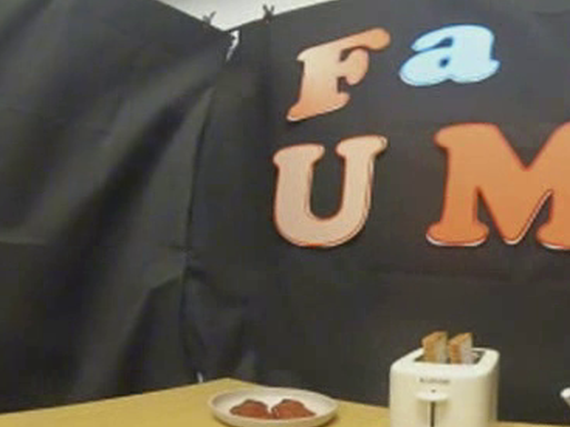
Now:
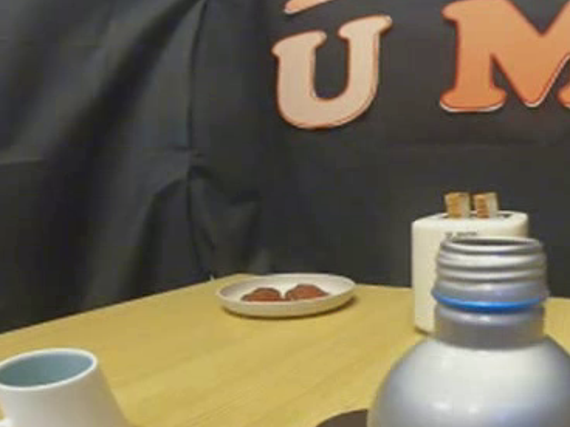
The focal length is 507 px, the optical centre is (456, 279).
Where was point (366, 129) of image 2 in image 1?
[355, 252]
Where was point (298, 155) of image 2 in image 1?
[290, 270]
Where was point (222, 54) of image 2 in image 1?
[225, 154]
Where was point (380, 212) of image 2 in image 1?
[363, 336]
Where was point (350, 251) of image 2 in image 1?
[333, 369]
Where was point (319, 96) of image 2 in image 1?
[314, 214]
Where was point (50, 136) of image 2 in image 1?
[55, 223]
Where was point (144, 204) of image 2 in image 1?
[140, 299]
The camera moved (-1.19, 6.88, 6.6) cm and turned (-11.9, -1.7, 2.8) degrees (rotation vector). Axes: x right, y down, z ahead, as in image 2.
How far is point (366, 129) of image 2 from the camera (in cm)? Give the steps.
Match in image 1: (355, 252)
Lens distortion: too large to triangulate
Depth by eye ~ 99.1 cm
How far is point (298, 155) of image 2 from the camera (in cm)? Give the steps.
Match in image 1: (290, 270)
Lens distortion: too large to triangulate
Depth by eye ~ 108.2 cm
